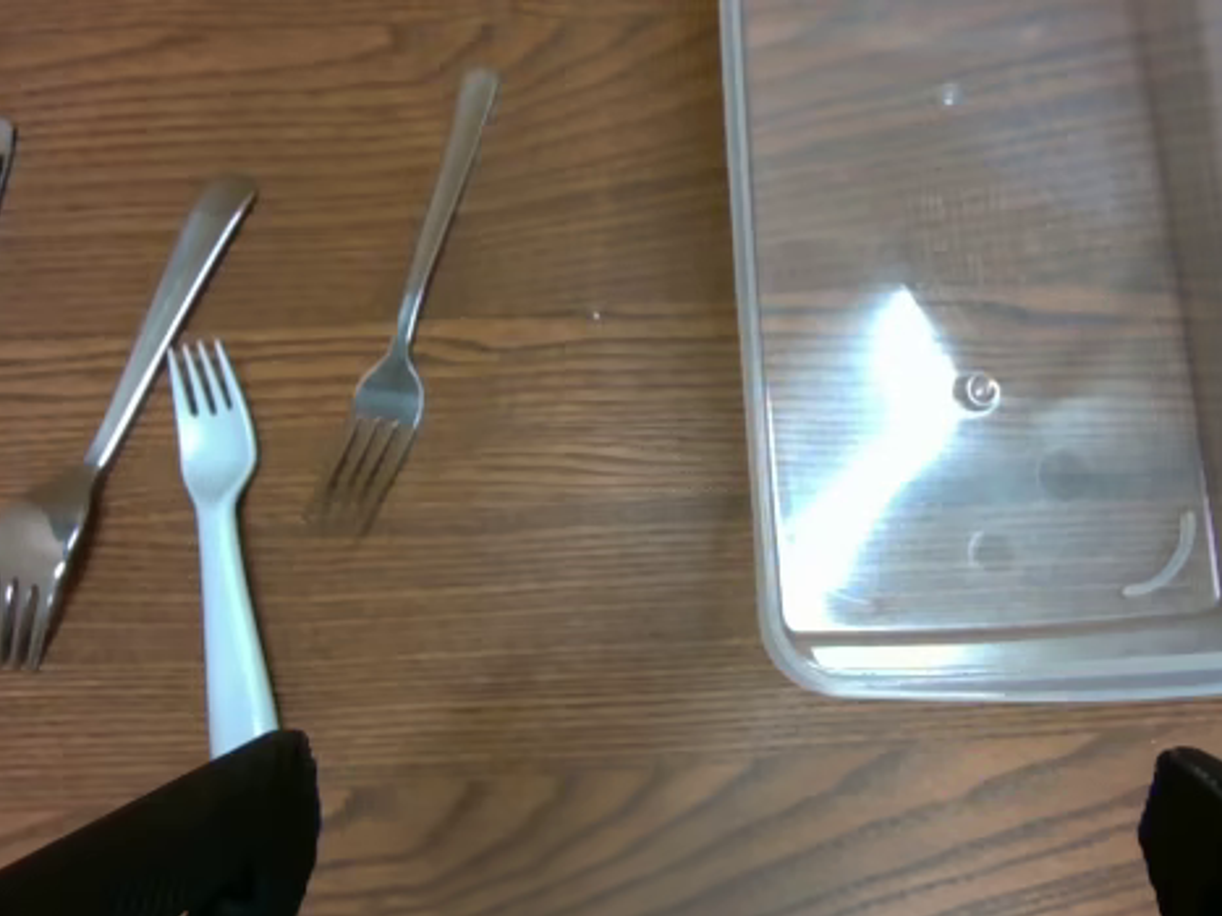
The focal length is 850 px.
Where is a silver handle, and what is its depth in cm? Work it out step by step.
Location: (228, 194)
Edges: (87, 453), (237, 177)
Apparent size = √((237 - 87)² + (453 - 177)²) = 314 px
Real size ≈ 11.2 cm
Distance = focal length · real size / apparent size = 850 · 11.2 / 314 = 30.3 cm
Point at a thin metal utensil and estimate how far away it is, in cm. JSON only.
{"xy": [385, 414], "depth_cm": 29.9}
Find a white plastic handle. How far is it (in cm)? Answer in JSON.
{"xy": [236, 668], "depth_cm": 27.8}
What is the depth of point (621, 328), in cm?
30.8
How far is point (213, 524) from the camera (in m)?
0.285
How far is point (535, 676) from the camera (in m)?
0.285
